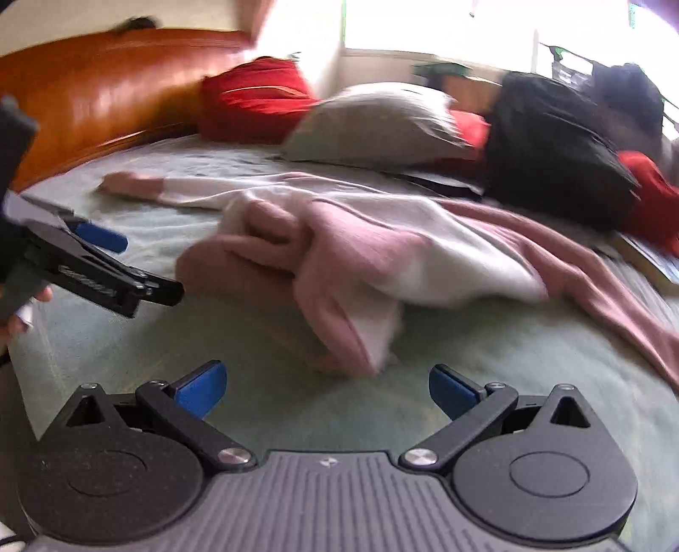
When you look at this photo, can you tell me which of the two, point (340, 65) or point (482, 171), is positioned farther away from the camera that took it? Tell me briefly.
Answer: Of point (340, 65) and point (482, 171), the more remote from the camera is point (340, 65).
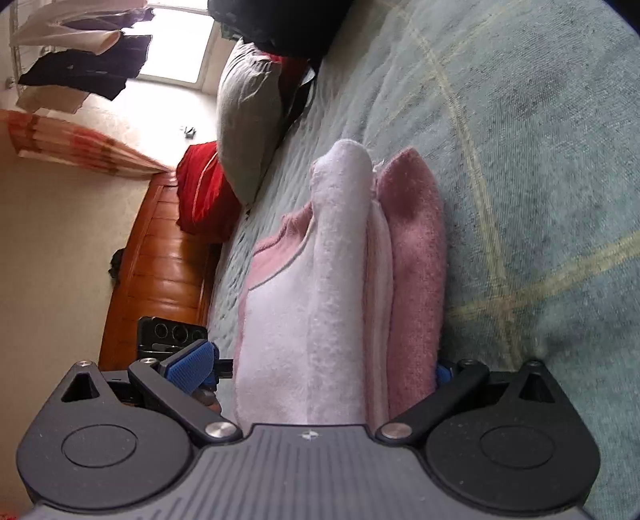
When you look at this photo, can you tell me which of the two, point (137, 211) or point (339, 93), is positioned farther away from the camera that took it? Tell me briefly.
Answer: Of point (137, 211) and point (339, 93), the more remote from the camera is point (137, 211).
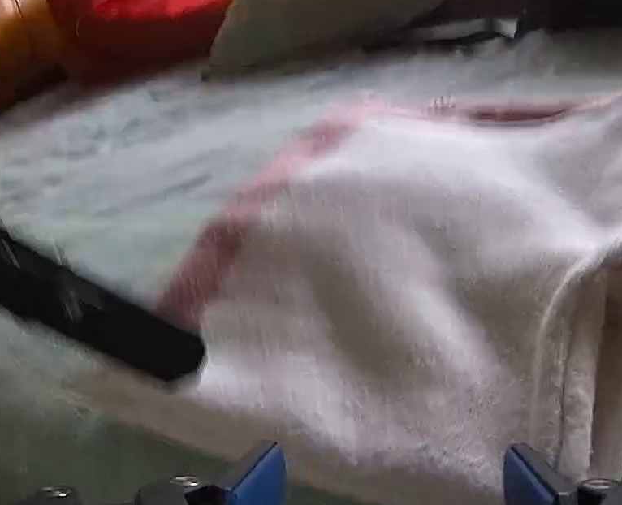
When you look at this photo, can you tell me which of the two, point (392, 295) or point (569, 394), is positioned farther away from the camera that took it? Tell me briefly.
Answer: Of point (392, 295) and point (569, 394), the more remote from the camera is point (392, 295).
